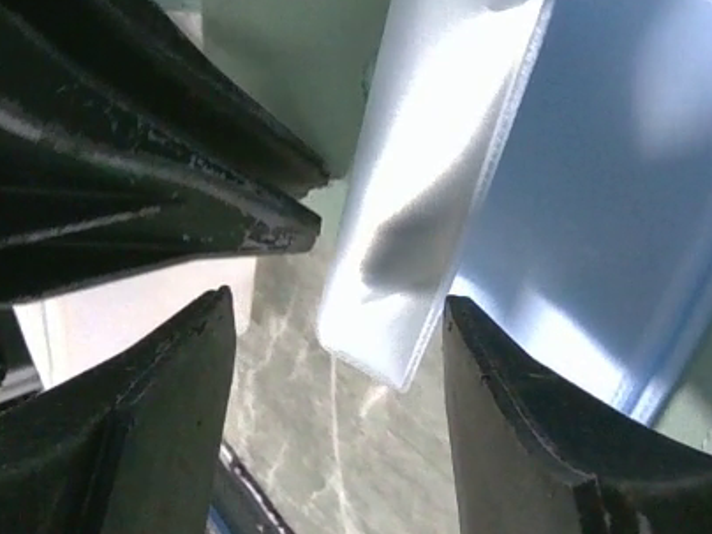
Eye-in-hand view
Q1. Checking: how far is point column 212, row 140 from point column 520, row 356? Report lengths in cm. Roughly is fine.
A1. Approximately 10cm.

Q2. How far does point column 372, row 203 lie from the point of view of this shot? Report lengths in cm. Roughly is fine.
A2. Looks like 16cm.

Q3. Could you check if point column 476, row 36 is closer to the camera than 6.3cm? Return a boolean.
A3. false

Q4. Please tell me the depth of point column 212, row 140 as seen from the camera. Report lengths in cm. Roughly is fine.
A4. Around 18cm.

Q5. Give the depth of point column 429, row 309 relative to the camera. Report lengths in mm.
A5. Looks like 154mm.

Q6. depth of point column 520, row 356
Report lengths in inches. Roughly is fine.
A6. It's roughly 4in from the lens.

